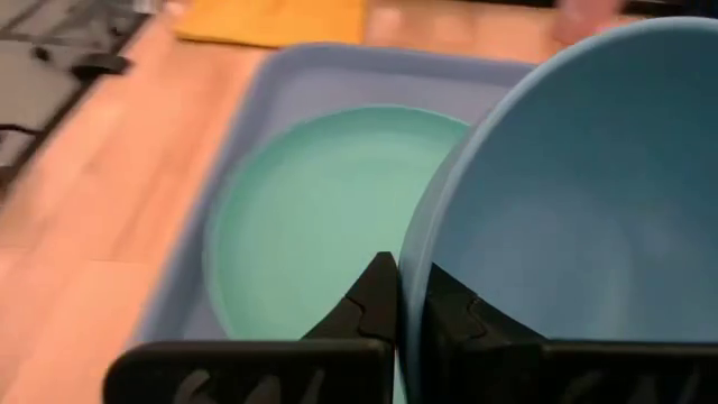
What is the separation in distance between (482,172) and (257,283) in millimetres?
187

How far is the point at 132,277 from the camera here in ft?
0.844

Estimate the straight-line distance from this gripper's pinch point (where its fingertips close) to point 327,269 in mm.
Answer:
165

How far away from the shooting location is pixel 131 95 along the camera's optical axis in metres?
0.371

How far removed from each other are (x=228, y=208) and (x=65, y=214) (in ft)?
0.460

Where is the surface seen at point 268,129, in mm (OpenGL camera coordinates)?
(-89, 72, -349)

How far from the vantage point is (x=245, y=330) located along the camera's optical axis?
226 millimetres

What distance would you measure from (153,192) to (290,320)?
164 mm

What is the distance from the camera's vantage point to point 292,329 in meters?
0.240

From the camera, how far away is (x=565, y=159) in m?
0.122

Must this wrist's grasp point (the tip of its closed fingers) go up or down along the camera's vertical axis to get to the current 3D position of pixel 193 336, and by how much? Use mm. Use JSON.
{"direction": "down", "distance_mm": 67}

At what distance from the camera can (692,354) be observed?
3.5 cm

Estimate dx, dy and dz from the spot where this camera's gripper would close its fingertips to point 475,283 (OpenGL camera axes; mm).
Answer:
(28, -8, -15)

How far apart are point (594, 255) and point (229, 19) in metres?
0.478

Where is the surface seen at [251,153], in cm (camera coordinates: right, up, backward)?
(-9.9, 4.6, -32.9)

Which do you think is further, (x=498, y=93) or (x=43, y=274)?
(x=498, y=93)

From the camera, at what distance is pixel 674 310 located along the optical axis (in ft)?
0.436

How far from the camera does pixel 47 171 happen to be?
31.0cm

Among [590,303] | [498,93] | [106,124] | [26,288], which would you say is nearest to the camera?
[590,303]

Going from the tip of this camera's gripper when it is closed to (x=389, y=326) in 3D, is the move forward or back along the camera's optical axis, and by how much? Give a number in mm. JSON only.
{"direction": "back", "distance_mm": 46}

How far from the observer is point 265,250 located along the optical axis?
268 mm

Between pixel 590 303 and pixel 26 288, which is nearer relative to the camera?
pixel 590 303

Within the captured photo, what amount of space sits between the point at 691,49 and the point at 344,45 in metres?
0.347

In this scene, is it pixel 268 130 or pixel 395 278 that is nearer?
pixel 395 278

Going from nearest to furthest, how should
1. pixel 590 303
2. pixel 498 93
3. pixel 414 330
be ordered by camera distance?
1. pixel 414 330
2. pixel 590 303
3. pixel 498 93

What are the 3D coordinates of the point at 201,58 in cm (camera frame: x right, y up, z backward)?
(-18.3, 16.7, -41.5)

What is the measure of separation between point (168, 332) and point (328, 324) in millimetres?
211
